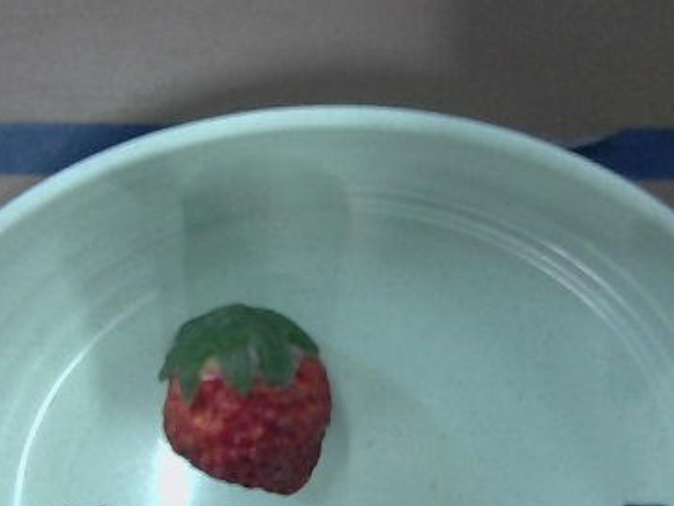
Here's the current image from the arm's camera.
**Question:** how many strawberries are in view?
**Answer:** there's just one strawberry.

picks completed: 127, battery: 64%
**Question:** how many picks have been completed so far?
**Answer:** 127 picks have been completed.

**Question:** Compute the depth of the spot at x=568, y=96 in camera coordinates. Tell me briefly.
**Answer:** It's 16.4cm away.

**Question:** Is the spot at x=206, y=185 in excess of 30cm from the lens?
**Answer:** No

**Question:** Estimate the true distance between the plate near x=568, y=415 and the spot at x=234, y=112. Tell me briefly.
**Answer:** It comes to 8.8cm.

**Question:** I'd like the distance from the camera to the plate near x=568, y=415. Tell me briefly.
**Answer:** Around 17.5cm.

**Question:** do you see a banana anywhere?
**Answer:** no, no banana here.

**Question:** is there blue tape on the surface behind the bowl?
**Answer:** yes, there's a strip of blue tape behind it.

